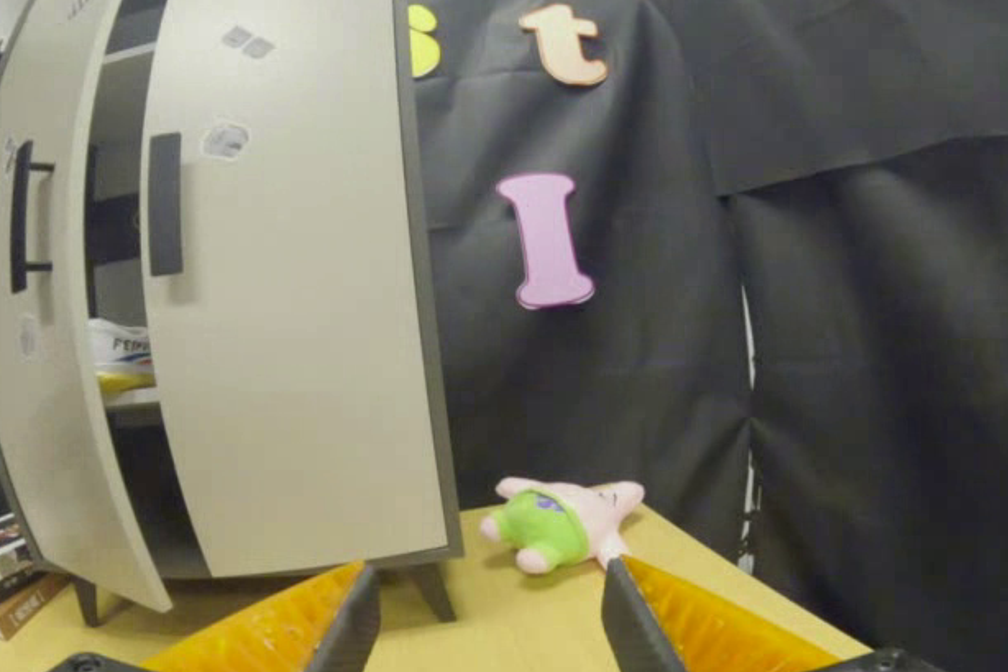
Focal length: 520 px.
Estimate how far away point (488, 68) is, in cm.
99.8
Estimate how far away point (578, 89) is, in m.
1.026
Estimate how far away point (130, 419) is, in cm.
66.7
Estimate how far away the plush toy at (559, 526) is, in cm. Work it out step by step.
Real span ≈ 20.3 cm
Edge pixels: (481, 524), (618, 529)
Span in the image = √((618 − 481)² + (529 − 524)²) = 137 px
Distance from the camera = focal length × real span / span in the image = 520 × 20.3 / 137 = 77.1 cm
